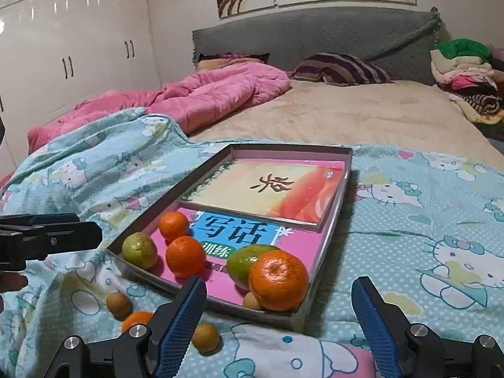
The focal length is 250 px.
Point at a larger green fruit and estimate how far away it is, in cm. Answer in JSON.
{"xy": [239, 263], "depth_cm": 19.8}
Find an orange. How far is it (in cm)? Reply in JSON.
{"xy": [277, 279], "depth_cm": 15.2}
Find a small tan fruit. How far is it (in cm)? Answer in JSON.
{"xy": [205, 338], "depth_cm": 16.2}
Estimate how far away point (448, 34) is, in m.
1.232
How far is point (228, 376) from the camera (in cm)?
14.8
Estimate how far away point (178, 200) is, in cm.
33.9
